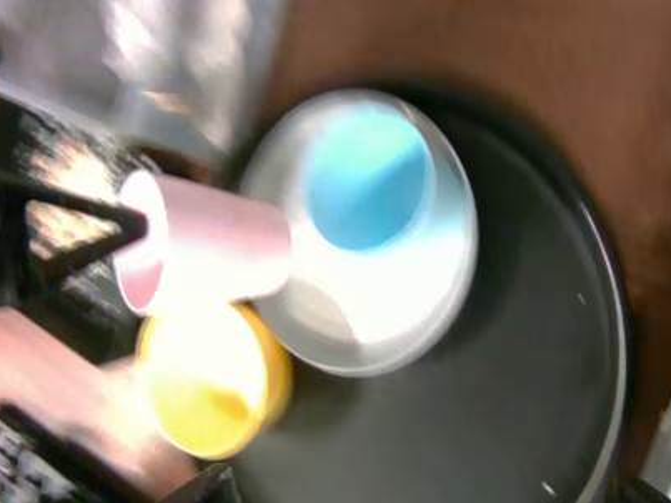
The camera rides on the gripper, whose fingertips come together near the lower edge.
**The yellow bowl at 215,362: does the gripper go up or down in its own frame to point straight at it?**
You'd move down.

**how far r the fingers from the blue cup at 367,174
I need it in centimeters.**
I estimate 22.7 centimeters.

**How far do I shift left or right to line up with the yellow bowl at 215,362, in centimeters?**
16.7 centimeters left, approximately.

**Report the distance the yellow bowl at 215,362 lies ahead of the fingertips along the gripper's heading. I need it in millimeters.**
The yellow bowl at 215,362 is 307 millimeters ahead.

